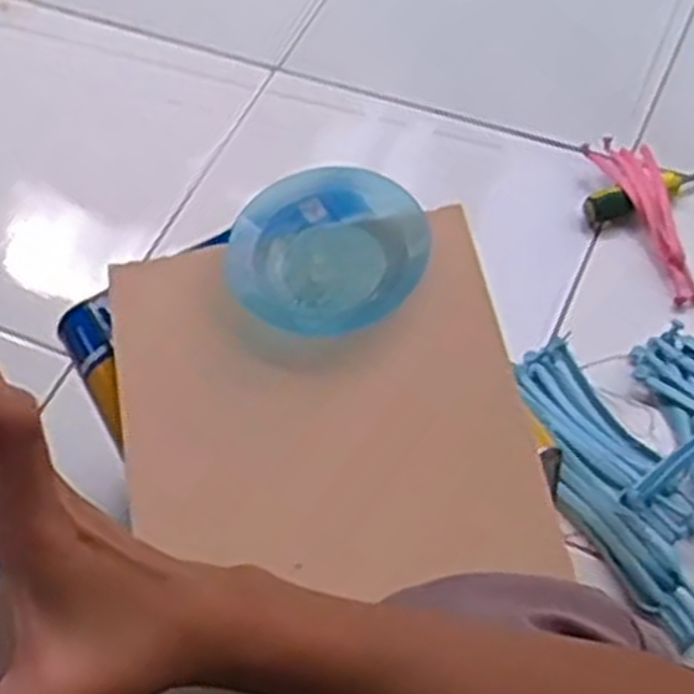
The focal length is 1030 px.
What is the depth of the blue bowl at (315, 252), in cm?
67.4
